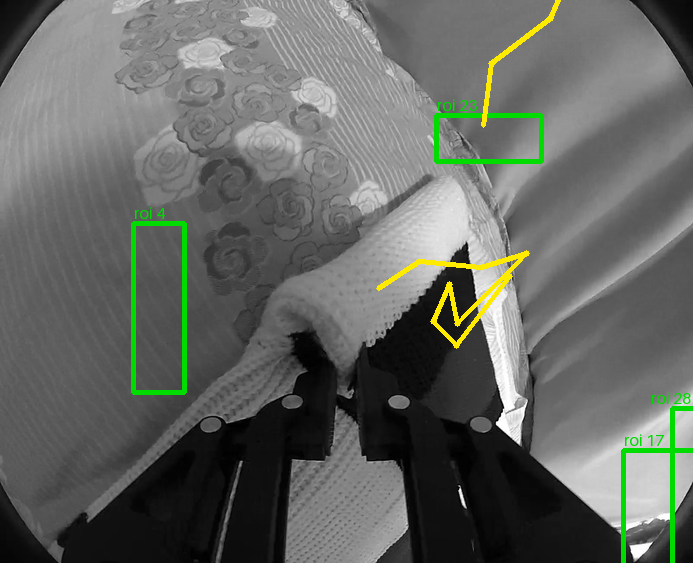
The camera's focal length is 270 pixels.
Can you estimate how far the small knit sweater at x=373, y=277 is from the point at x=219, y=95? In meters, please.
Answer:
0.134
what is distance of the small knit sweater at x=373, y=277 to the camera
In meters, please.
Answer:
0.124
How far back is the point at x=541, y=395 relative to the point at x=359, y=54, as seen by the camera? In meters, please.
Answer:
0.199
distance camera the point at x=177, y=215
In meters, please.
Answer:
0.099
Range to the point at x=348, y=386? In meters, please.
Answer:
0.109
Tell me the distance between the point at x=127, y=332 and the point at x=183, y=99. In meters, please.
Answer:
0.120
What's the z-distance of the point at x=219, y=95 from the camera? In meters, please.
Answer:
0.110
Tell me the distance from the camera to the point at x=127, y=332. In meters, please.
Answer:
0.082
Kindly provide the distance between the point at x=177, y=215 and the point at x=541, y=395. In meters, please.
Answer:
0.593
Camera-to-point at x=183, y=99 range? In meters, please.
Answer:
0.097
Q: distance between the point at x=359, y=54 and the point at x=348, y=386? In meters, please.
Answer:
0.270
